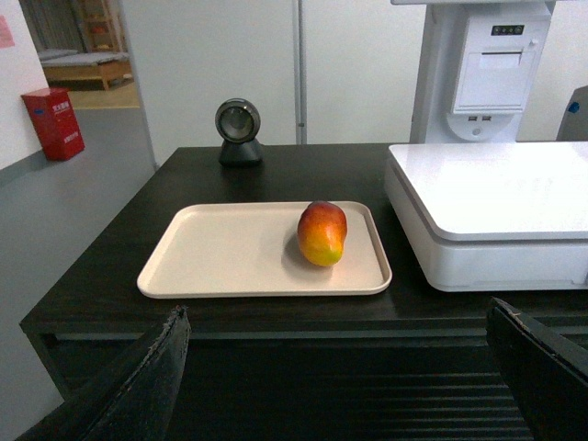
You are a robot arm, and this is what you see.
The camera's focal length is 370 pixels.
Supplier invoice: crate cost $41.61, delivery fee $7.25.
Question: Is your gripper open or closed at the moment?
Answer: It is open.

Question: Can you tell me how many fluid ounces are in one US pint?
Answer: One US pint is 16 US fluid ounces.

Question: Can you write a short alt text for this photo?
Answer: A red and yellow fruit rests on a beige tray on a black counter.

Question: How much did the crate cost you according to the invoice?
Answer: $41.61

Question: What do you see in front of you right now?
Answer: I see a black counter holding a beige tray with a mango-like fruit on it, a round black device on a stand behind it, and a bulky white machine to the right.

Question: Need depth of the black checkout counter @ 102,285 from the camera. Use inches.
Answer: 17.7 in

